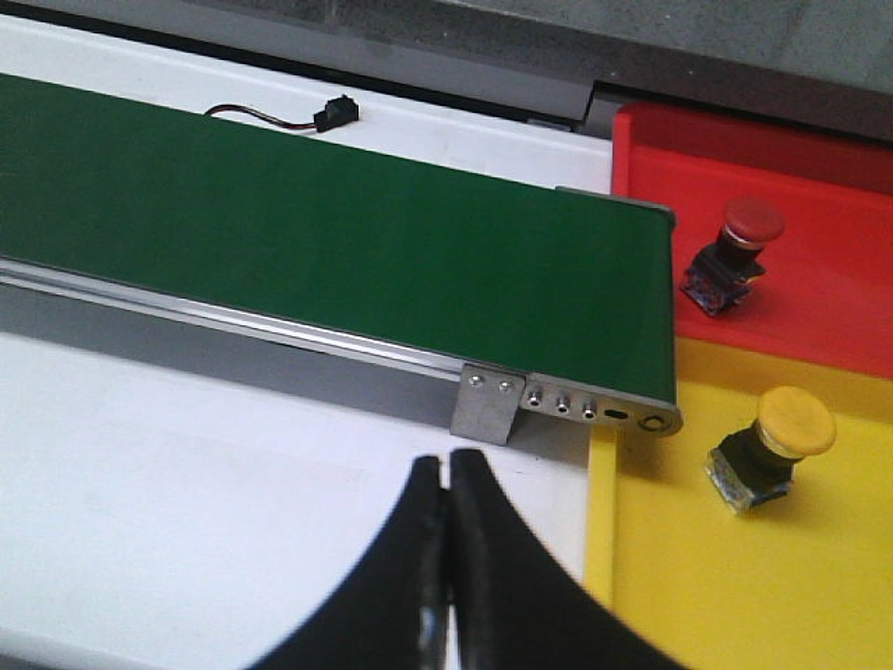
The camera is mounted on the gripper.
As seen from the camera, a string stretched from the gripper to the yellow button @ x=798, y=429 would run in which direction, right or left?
right

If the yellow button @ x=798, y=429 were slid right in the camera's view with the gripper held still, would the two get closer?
no

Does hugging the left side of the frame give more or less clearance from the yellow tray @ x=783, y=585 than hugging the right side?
more

